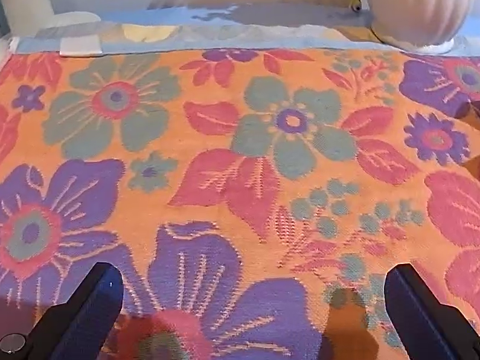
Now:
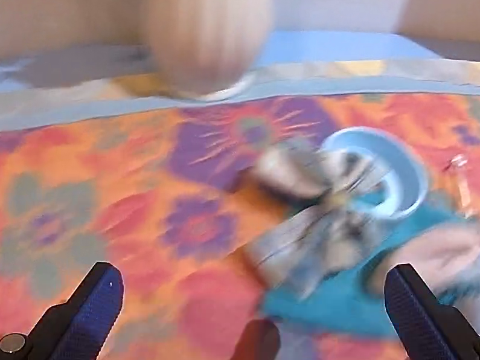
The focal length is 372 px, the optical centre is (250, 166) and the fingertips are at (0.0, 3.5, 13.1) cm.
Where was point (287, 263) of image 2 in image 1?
out of view
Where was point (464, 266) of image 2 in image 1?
out of view
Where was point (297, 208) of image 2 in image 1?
out of view
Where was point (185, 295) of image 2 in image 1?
[430, 190]
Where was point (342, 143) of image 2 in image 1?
out of view
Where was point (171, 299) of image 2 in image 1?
[417, 192]
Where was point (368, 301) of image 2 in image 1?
out of view
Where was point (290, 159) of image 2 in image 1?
out of view
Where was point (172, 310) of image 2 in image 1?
[420, 199]
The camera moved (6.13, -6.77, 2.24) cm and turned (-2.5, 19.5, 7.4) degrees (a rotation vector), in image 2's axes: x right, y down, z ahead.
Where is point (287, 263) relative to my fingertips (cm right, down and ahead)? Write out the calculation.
Match in image 1: out of view, so can't triangulate
Depth ≈ 17.3 cm
Right of the camera = (x - centre x) * depth / focal length = (287 - 250) * 17.3 / 372 = 1.7 cm
Down from the camera = (y - centre y) * depth / focal length = (263 - 166) * 17.3 / 372 = 4.5 cm
Offset = (right, down, depth) - fingertips = (1.7, 4.5, 17.3) - (0.0, 3.5, 13.1) = (1.7, 1.0, 4.2) cm
Would the fingertips close on that exact spot? no
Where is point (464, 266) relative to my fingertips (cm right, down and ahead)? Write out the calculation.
Match in image 1: out of view, so can't triangulate
Depth ≈ 14.8 cm
Right of the camera ≈ 9.9 cm
Down from the camera ≈ 4.7 cm
Offset = (right, down, depth) - fingertips = (9.9, 4.7, 14.8) - (0.0, 3.5, 13.1) = (9.9, 1.2, 1.7) cm
Would the fingertips close on that exact spot? no
